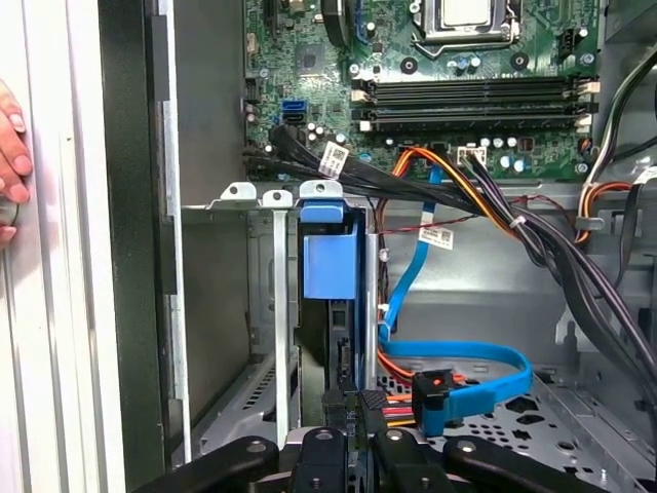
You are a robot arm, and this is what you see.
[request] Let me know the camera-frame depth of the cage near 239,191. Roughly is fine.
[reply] Maybe 7 inches.
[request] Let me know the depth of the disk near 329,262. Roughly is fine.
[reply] Maybe 7 inches.
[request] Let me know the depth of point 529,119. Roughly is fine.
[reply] Maybe 10 inches.
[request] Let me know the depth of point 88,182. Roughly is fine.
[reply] Maybe 14 inches.
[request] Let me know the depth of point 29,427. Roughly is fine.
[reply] Maybe 15 inches.
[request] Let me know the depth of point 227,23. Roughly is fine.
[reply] Maybe 11 inches.
